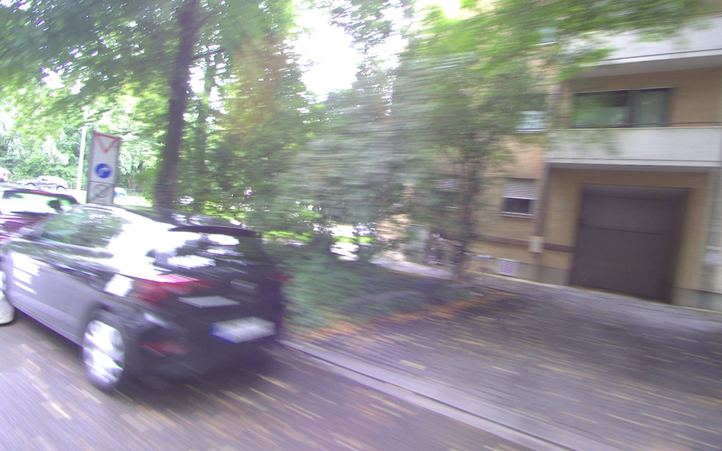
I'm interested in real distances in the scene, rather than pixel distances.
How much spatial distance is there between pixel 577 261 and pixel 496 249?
4.05 metres

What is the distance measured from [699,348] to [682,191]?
7276 millimetres

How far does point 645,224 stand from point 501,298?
845cm

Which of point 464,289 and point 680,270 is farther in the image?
point 680,270

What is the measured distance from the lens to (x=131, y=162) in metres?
55.8

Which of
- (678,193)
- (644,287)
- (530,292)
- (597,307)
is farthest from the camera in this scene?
(644,287)

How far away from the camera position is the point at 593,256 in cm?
1422

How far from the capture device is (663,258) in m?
13.1

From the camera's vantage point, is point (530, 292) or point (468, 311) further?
point (530, 292)

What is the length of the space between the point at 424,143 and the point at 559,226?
9696 millimetres

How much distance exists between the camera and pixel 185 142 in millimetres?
9467

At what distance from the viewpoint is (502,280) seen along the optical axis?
1171 cm

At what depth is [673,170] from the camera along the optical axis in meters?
10.3

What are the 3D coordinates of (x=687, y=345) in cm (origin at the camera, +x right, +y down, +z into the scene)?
(537, 175, 614)

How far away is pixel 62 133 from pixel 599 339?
1630 cm

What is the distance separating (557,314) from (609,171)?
6092 mm

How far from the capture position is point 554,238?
11988mm

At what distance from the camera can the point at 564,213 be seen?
38.9 ft

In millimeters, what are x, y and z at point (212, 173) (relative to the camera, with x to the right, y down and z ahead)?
(-4164, -1673, 10289)

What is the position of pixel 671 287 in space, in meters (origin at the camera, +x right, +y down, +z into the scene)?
(9.61, 1.56, 11.56)

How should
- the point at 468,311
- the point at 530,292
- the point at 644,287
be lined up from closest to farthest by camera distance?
the point at 468,311
the point at 530,292
the point at 644,287

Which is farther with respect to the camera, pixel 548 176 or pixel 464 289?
pixel 548 176

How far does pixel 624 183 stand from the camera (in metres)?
11.0
